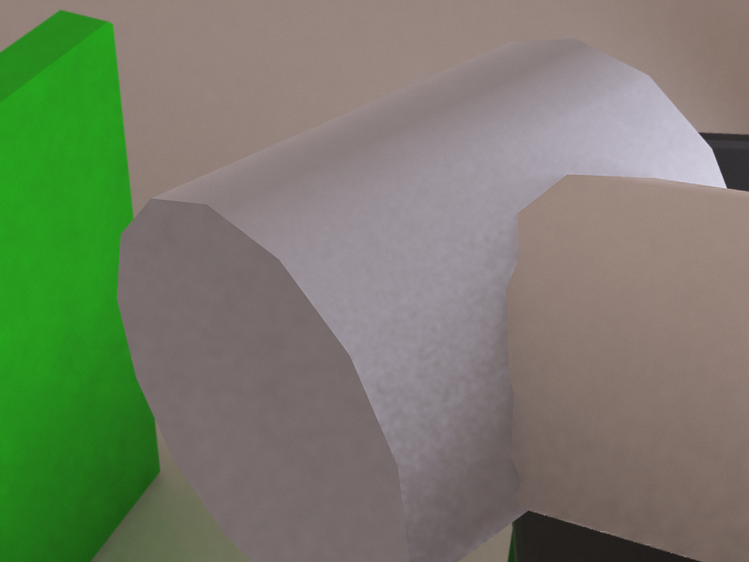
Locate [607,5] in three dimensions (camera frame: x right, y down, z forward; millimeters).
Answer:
(587, -693, 3224)

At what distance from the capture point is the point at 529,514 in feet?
4.254

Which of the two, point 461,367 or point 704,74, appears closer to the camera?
point 461,367

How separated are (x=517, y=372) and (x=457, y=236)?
3.0 cm

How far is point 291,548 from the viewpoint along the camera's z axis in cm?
29.6

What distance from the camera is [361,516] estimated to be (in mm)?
263

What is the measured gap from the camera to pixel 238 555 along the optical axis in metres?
1.824

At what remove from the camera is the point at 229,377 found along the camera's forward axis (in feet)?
0.931

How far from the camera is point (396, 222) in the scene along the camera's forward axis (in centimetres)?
25.9

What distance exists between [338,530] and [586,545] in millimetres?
1038

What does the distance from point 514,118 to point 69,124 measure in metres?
1.226

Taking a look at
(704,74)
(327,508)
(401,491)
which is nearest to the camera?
(401,491)

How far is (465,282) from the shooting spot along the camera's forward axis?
25.8cm

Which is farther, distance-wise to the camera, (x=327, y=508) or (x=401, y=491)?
(x=327, y=508)

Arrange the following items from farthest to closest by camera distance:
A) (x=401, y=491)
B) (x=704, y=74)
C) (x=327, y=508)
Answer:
(x=704, y=74)
(x=327, y=508)
(x=401, y=491)

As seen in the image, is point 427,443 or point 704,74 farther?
point 704,74

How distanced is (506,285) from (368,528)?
57 mm

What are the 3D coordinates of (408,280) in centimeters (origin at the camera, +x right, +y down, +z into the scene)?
(0.7, 0.0, 25.3)

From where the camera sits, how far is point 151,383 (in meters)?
0.320

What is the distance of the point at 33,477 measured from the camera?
5.212 feet

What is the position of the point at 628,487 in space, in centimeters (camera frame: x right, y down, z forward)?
(5.0, 4.1, 25.4)

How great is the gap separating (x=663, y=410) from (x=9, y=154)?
3.956 feet

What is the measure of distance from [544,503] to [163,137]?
97.38 inches
